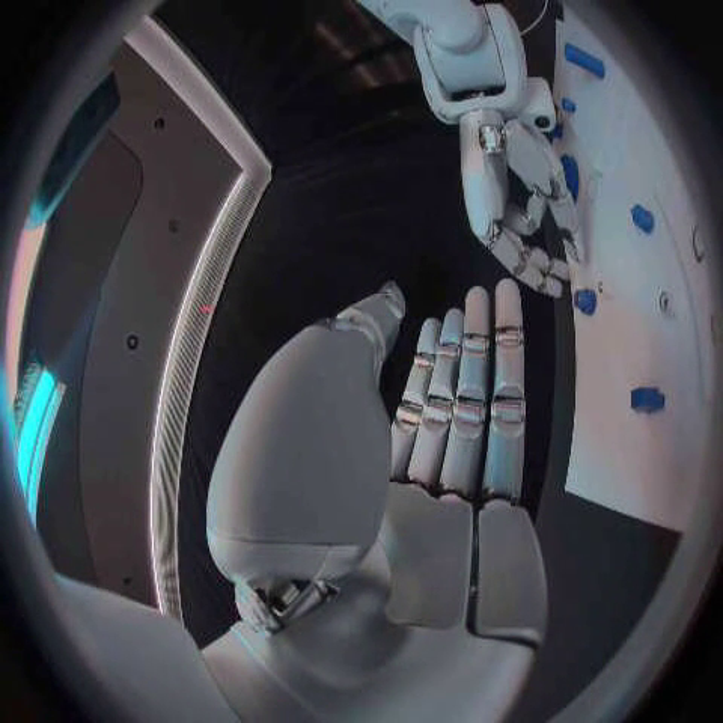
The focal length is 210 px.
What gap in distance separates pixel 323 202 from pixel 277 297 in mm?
465

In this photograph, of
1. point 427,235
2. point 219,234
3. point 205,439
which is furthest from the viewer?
point 219,234

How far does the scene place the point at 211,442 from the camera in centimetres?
81.8

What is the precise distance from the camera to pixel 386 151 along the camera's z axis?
0.865 meters

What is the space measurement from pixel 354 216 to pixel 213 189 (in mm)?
1156

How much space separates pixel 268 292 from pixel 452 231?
809 millimetres

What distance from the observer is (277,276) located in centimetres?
89.7

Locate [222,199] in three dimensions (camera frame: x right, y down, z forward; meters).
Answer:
(-1.037, -0.941, 1.093)

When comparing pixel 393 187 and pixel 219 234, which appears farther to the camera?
pixel 219 234

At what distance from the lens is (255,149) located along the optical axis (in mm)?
1109

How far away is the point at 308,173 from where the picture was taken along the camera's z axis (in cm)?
109.2

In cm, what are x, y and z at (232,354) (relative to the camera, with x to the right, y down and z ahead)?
(-65.5, -2.8, 89.2)

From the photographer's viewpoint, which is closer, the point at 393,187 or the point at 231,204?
the point at 393,187

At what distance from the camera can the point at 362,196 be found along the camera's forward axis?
0.826m

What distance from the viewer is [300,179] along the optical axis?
1105 mm

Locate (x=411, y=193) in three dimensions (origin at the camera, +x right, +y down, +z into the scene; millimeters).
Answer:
(190, -551, 722)

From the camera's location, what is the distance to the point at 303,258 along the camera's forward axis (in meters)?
0.856

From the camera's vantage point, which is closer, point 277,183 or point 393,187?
point 393,187

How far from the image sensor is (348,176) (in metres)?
0.911

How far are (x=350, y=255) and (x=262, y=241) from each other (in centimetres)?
67.6

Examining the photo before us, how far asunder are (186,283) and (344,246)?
3.534 feet

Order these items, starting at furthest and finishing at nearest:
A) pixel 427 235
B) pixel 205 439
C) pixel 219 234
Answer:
pixel 219 234, pixel 205 439, pixel 427 235

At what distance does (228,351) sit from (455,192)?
3.887ft
